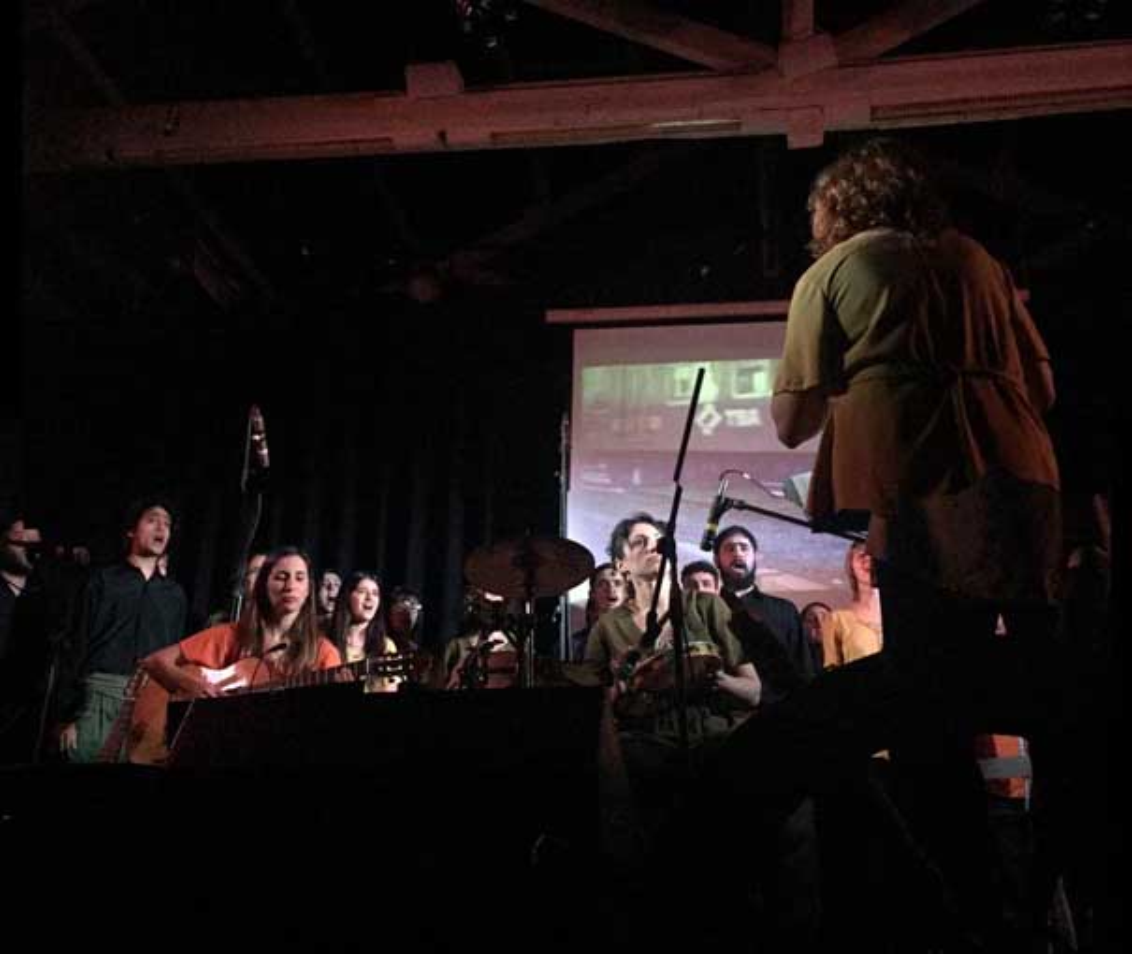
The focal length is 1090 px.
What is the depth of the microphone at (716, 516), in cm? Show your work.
Opposite edges: (728, 472), (701, 550)
Actual size across the view ≈ 29.4 cm
Size in the image = √((728 - 701)² + (550 - 472)²) = 83 px
Distance = focal length × actual size / size in the image = 1090 × 29.4 / 83 = 386.1 cm
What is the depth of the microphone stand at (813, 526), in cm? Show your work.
Opposite edges: (708, 517), (867, 530)
Actual size across the view ≈ 30.3 cm
Size in the image = √((867 - 708)² + (530 - 517)²) = 160 px
Distance = focal length × actual size / size in the image = 1090 × 30.3 / 160 = 206.4 cm
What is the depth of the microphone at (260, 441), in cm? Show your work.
Opposite edges: (254, 404), (262, 469)
Actual size across the view ≈ 29.8 cm
Size in the image = √((262 - 254)² + (469 - 404)²) = 65 px
Distance = focal length × actual size / size in the image = 1090 × 29.8 / 65 = 499.7 cm
